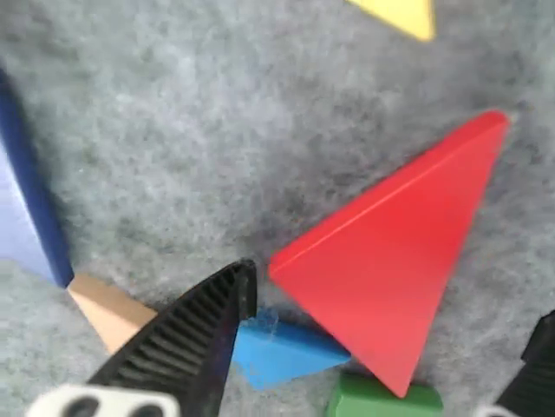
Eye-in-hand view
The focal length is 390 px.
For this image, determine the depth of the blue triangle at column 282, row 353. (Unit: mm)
124 mm
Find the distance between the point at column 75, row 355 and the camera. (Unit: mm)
143 mm
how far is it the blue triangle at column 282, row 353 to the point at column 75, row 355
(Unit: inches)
3.0 in
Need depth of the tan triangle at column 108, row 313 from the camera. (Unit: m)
0.118 m
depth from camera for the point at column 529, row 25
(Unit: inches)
3.4 in
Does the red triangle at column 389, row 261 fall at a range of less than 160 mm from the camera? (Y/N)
Y
